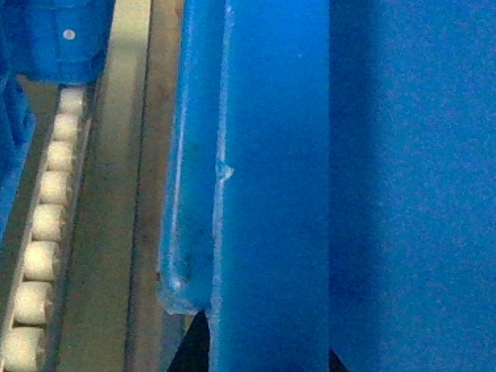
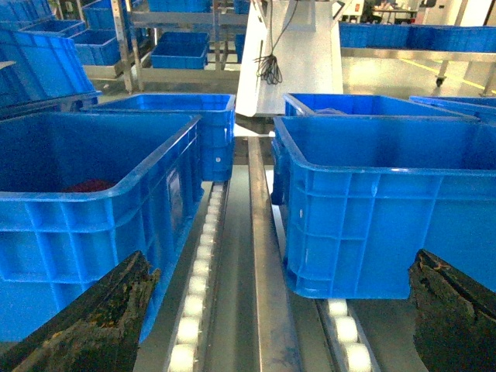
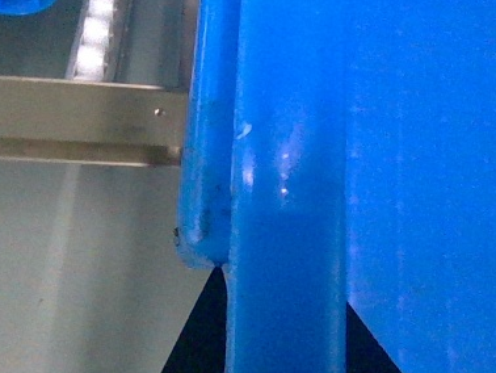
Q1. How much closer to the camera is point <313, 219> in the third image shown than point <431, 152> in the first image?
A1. 7.5 in

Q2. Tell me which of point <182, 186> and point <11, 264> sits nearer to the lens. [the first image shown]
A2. point <182, 186>

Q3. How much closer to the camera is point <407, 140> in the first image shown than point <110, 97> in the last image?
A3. 4.1 in

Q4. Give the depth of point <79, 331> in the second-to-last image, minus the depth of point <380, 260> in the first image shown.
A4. -6.7 in

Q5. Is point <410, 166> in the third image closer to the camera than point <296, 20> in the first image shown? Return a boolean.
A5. false

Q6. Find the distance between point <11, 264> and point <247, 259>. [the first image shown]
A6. 14.2 in

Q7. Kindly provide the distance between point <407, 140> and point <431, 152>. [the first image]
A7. 0.5 in

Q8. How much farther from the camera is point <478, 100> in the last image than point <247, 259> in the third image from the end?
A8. 7.2 in

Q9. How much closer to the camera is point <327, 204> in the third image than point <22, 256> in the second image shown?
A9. 7.0 in

